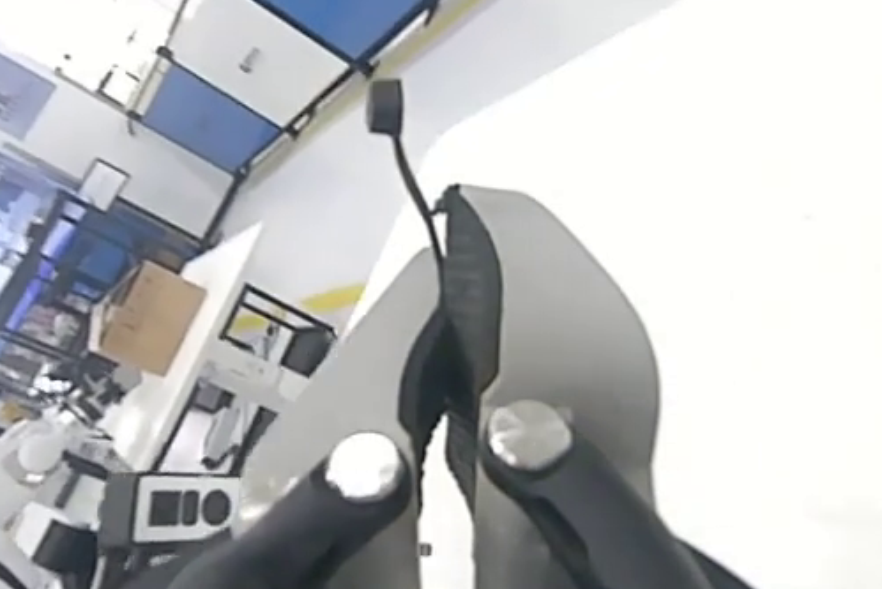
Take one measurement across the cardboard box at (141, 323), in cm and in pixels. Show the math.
Physical size ~ 22.7 cm
Edge pixels: (122, 362), (169, 271)
Size in pixels = sqrt((169 - 122)**2 + (362 - 271)**2) = 102 px
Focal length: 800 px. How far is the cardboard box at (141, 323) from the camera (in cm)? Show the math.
Distance = focal length * physical size / size in pixels = 800 * 22.7 / 102 = 178.0 cm
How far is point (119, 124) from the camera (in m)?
4.678
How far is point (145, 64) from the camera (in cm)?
494.7
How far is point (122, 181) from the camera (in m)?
4.616
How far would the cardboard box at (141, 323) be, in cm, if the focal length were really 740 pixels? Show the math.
Distance = focal length * physical size / size in pixels = 740 * 22.7 / 102 = 164.7 cm
